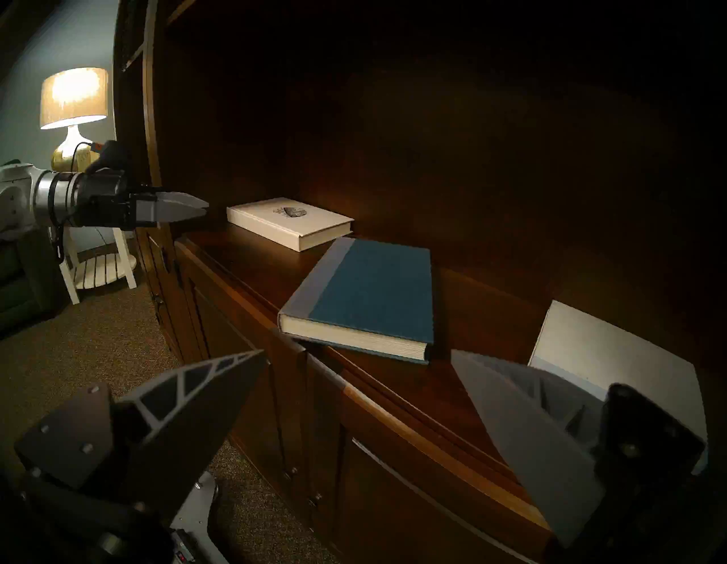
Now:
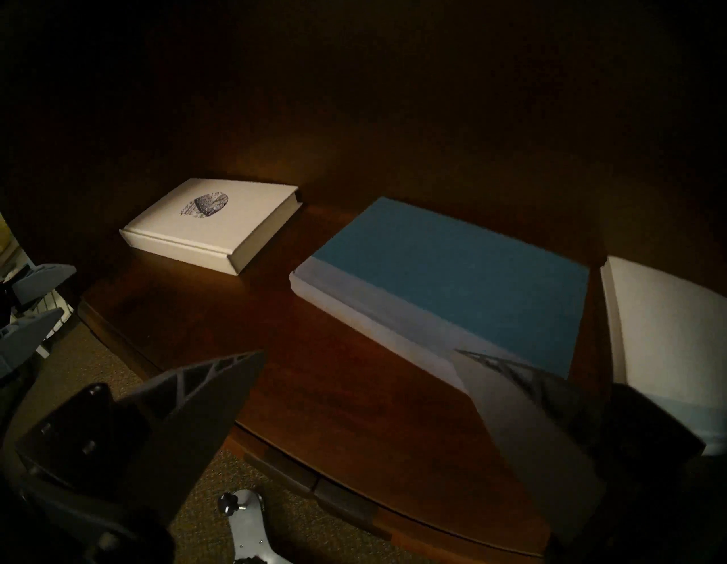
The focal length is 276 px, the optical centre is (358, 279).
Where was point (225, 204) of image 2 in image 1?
[304, 214]
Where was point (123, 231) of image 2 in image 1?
[229, 208]
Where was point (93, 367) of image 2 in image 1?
[117, 328]
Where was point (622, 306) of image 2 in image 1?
[549, 322]
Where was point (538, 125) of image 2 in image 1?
[505, 201]
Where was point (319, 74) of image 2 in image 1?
[387, 152]
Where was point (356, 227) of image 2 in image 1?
[383, 243]
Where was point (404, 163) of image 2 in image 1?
[423, 215]
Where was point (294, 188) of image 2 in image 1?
[351, 219]
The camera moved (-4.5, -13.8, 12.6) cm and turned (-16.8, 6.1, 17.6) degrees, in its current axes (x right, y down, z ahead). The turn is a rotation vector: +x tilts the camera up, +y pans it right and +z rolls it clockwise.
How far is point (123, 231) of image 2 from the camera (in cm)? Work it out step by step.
In image 1: (229, 208)
Lens distortion: too large to triangulate
Depth by eye ≈ 36.7 cm
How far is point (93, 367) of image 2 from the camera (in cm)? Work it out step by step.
In image 1: (117, 328)
Lens distortion: too large to triangulate
Depth by eye ≈ 112.0 cm
